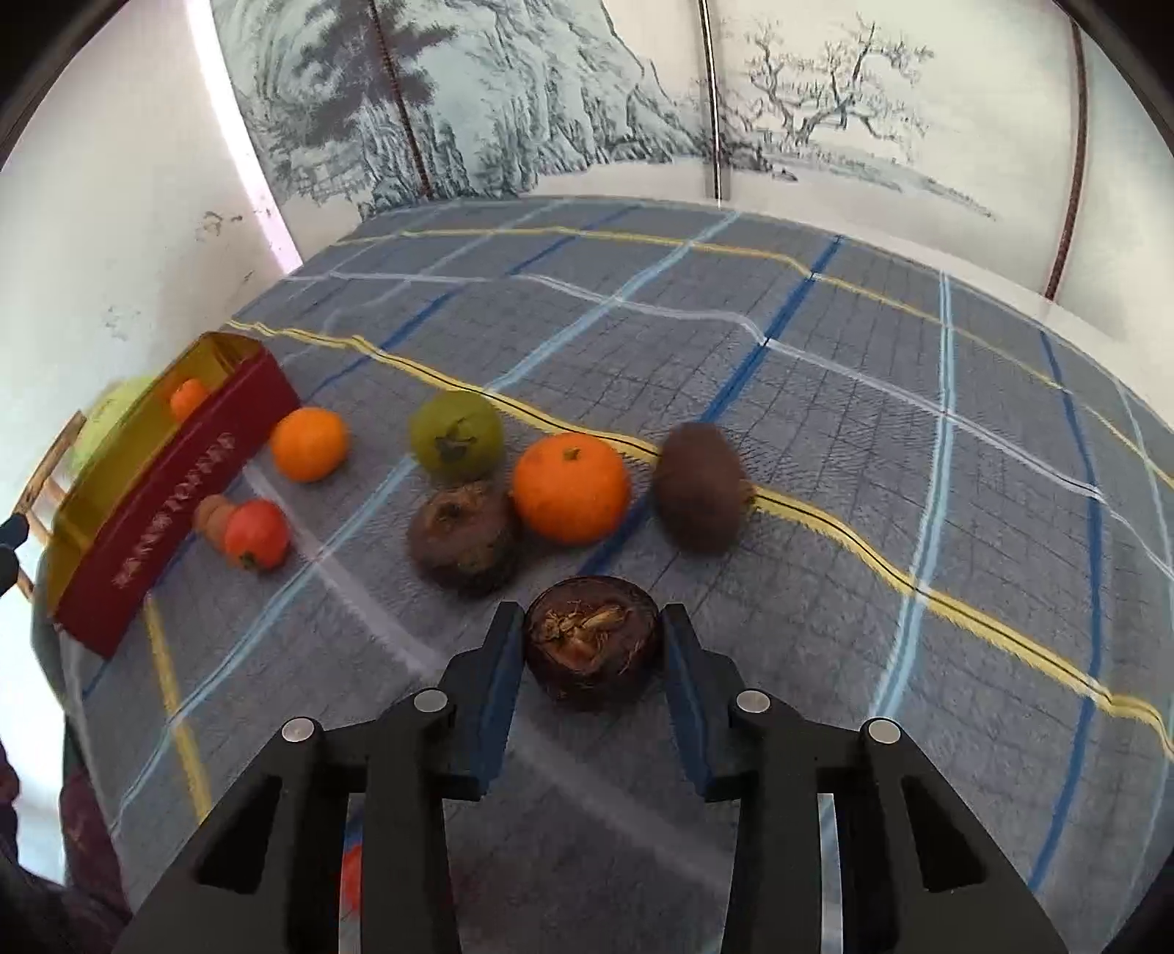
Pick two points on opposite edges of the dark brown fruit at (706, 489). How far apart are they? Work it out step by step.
Actual size ≈ 3.1 cm
Edges: (652, 473), (750, 503)
Size in pixels = √((750 - 652)² + (503 - 473)²) = 102 px
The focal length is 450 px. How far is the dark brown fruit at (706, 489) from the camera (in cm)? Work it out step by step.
Depth = focal length · actual size / size in pixels = 450 · 3.1 / 102 = 13.7 cm
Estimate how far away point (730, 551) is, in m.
0.144
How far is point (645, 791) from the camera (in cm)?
10.2
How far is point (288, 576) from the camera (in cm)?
16.3
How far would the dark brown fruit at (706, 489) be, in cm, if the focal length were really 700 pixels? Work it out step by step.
Depth = focal length · actual size / size in pixels = 700 · 3.1 / 102 = 21.3 cm
